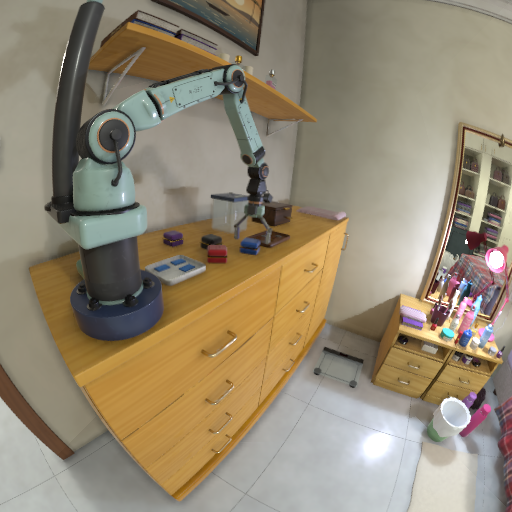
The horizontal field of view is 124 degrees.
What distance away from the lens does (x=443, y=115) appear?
96.6 cm

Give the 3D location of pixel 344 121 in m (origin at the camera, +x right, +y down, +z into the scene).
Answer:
(0.598, -0.909, 1.348)

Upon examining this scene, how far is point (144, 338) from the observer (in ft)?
1.055

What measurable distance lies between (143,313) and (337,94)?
1.716m

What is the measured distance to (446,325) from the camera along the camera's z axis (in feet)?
3.508

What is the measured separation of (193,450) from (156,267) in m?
0.601

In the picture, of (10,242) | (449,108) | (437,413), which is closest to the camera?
(10,242)

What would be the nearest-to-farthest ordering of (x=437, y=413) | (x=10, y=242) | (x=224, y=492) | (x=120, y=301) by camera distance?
(x=120, y=301) → (x=10, y=242) → (x=224, y=492) → (x=437, y=413)

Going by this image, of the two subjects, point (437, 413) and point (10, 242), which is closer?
point (10, 242)

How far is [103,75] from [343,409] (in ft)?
5.829

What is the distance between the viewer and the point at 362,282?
159.0 cm

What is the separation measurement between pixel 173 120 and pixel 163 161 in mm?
161

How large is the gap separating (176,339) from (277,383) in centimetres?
97.1

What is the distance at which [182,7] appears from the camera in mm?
496

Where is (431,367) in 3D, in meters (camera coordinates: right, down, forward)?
(0.994, 0.632, 0.979)

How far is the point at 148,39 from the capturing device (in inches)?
12.88

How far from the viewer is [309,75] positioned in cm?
135.4

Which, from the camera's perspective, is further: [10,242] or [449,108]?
[449,108]

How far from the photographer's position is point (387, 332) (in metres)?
1.436

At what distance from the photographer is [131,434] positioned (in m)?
0.331

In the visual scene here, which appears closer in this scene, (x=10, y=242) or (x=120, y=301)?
(x=120, y=301)

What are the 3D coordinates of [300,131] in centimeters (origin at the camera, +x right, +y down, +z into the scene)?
(32.3, -90.3, 153.7)

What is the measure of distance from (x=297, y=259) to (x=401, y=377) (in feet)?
3.441
